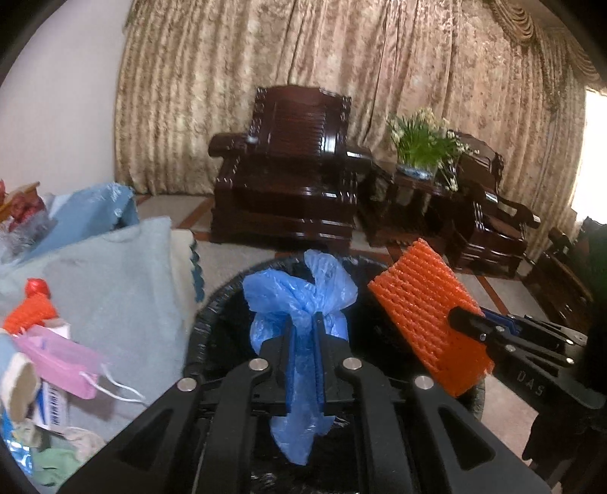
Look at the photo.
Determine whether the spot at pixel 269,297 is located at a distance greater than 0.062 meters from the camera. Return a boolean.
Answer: True
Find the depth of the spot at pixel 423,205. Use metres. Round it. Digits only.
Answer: 1.89
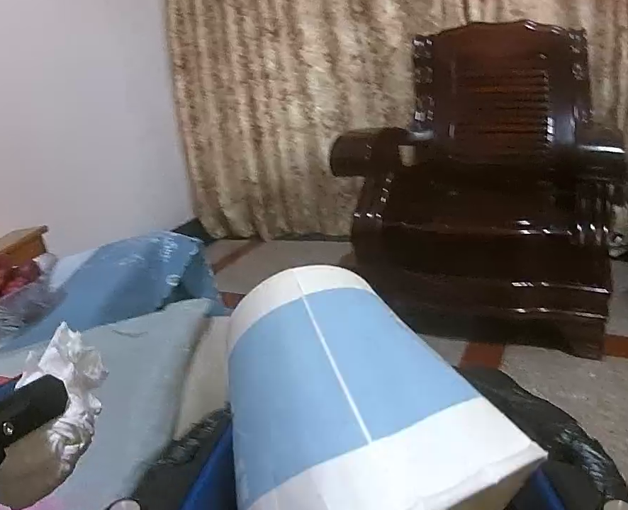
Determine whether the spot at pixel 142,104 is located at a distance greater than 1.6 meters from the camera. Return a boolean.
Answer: True
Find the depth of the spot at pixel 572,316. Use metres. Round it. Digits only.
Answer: 0.99
